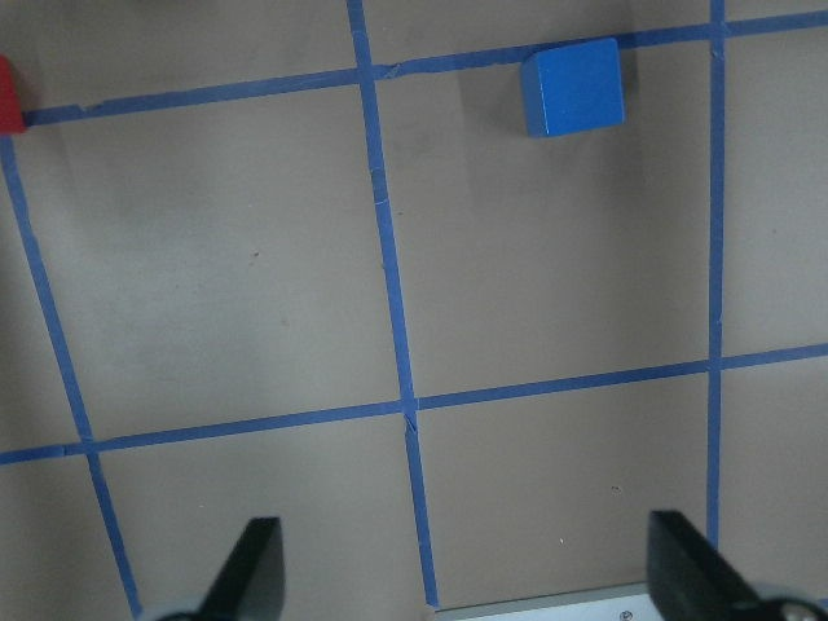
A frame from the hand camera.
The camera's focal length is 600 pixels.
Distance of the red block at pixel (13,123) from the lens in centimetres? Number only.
38.5
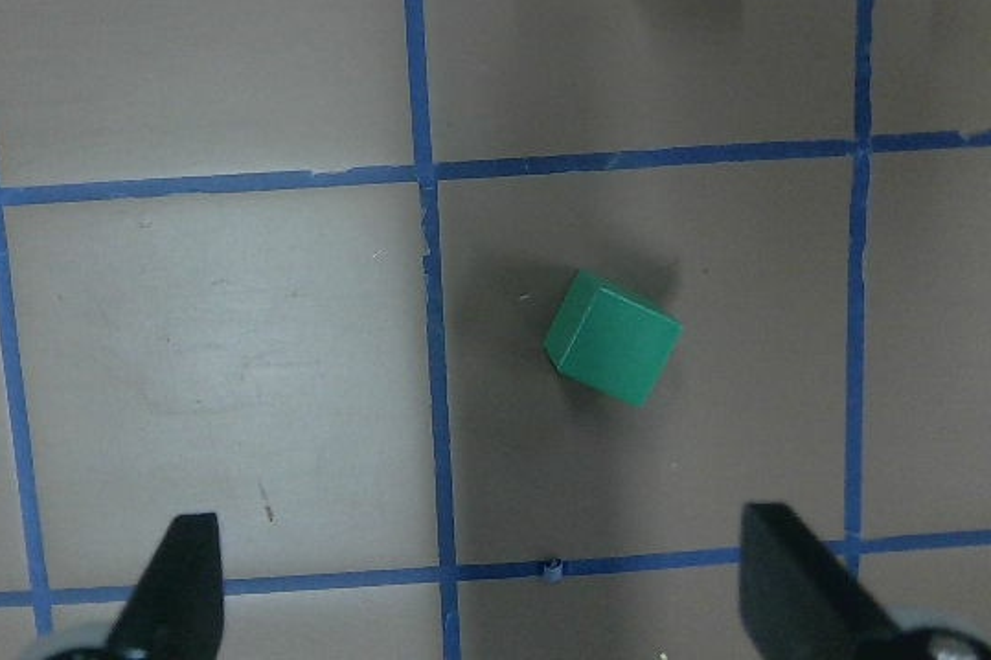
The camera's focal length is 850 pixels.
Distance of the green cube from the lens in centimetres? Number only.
43.5
